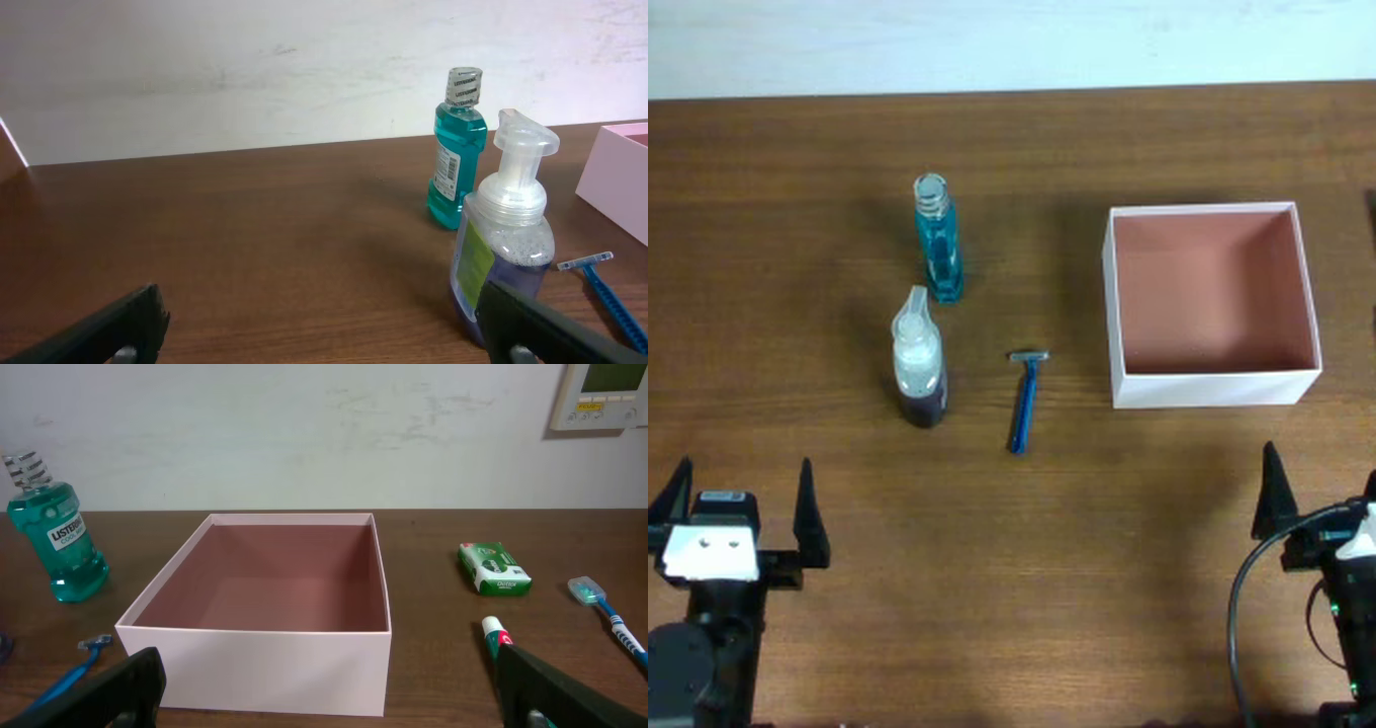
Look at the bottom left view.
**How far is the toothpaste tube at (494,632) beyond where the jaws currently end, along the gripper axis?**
That'd be 174 mm.

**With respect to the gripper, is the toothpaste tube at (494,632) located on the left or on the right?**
Right for the toothpaste tube at (494,632).

